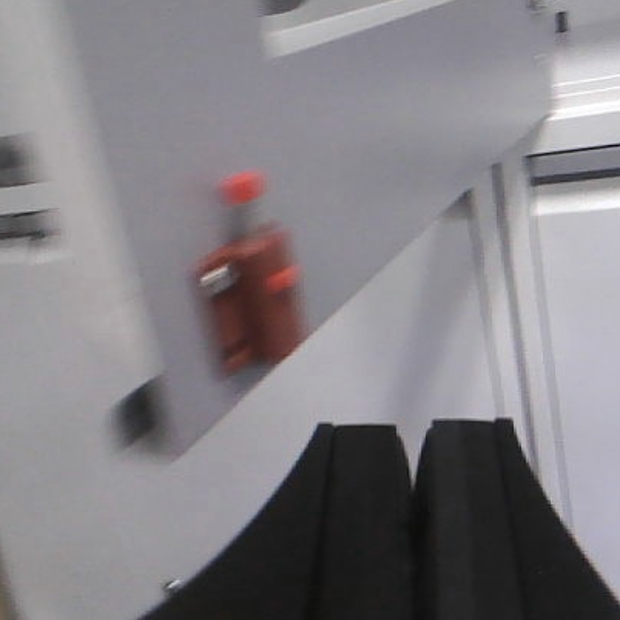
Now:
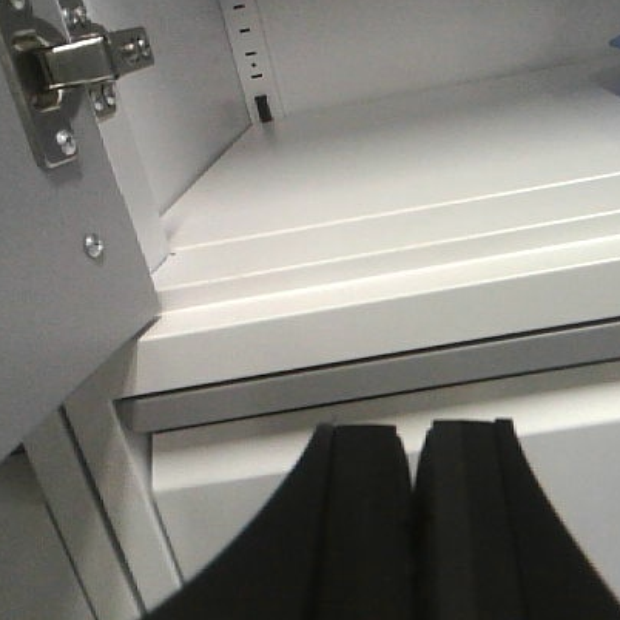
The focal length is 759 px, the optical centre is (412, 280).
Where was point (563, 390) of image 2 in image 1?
out of view
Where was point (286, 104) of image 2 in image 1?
[577, 16]
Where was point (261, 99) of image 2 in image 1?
[559, 12]
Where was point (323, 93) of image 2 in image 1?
[608, 8]
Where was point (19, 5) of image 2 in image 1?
out of view
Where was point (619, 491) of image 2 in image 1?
out of view
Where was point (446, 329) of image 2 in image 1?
out of view
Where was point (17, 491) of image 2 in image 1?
[458, 210]
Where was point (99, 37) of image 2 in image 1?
out of view
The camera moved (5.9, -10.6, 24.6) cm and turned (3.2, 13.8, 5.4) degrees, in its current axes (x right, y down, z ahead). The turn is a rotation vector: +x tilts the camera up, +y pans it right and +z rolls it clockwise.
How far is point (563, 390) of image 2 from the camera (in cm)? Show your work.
Match in image 1: out of view, so can't triangulate
Depth ≈ 30.9 cm
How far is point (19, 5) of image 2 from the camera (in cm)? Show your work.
Match in image 1: out of view, so can't triangulate
Depth ≈ 24.2 cm
